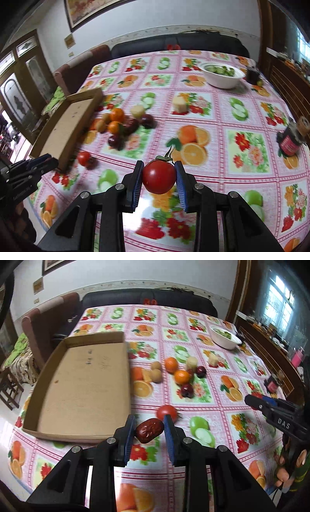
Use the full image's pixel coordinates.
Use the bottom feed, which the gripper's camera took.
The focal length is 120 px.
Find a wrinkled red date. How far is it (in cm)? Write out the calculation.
Pixel: (149, 430)
Endpoints: (136, 438), (162, 421)
Size in the image = √((162 - 136)² + (438 - 421)²) = 31 px
Physical size ≈ 3.0 cm
Depth = focal length · physical size / size in the image = 120 · 3.0 / 31 = 11.6 cm
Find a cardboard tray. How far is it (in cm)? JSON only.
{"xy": [77, 384], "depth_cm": 22.9}
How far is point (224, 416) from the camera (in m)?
0.21
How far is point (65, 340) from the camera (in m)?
0.30
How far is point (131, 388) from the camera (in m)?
0.24
